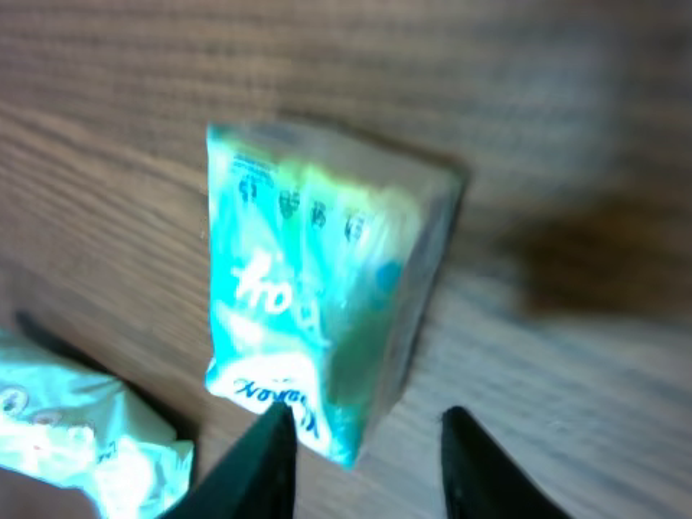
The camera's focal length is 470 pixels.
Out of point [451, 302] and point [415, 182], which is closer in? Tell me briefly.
That's point [415, 182].
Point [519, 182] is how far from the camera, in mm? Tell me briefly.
Maybe 96mm.
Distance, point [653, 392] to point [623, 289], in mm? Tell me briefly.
I'd say 25mm.
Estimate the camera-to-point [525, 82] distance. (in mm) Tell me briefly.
The camera is 89mm from point [525, 82].
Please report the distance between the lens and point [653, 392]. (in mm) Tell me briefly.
Depth: 97mm.
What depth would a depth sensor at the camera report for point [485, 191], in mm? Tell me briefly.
Somewhere near 100mm.
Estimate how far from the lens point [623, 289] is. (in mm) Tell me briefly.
I'd say 93mm.
